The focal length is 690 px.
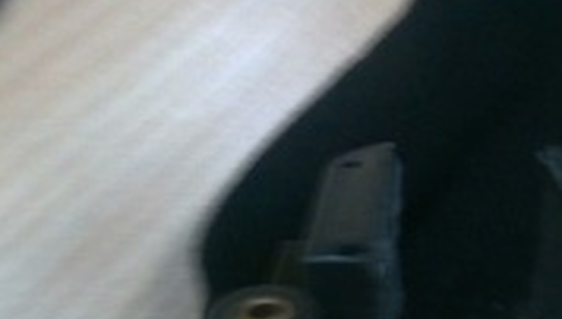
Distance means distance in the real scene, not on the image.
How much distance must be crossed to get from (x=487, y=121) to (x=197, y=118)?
0.07 m

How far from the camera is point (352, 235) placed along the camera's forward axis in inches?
3.04

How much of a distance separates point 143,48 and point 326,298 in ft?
0.38

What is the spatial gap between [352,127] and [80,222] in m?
0.06

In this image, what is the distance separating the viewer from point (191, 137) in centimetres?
16.3

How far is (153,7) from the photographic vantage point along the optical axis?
18.1cm

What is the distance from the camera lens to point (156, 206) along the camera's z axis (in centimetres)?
15.4

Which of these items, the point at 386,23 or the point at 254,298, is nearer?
the point at 254,298

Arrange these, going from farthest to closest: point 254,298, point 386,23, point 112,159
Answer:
point 386,23 → point 112,159 → point 254,298

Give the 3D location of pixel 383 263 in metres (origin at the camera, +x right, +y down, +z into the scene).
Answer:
(0.011, 0.011, 0.074)

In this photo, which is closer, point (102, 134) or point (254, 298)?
point (254, 298)

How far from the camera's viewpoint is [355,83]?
0.565 ft

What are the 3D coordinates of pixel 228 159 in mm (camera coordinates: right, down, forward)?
(-11, 0, 160)

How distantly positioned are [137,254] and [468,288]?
69 mm

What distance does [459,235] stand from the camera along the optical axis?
0.15 metres

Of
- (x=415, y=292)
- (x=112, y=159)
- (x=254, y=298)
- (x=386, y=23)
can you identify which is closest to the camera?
(x=254, y=298)

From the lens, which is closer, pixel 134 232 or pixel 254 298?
pixel 254 298

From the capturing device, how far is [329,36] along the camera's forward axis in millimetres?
180

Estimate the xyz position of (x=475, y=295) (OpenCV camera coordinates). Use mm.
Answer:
(40, 28, 137)

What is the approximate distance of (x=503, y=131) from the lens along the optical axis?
0.17 m

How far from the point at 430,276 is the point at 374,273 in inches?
2.82

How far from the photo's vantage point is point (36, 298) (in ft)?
0.47

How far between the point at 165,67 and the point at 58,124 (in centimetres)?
2.8
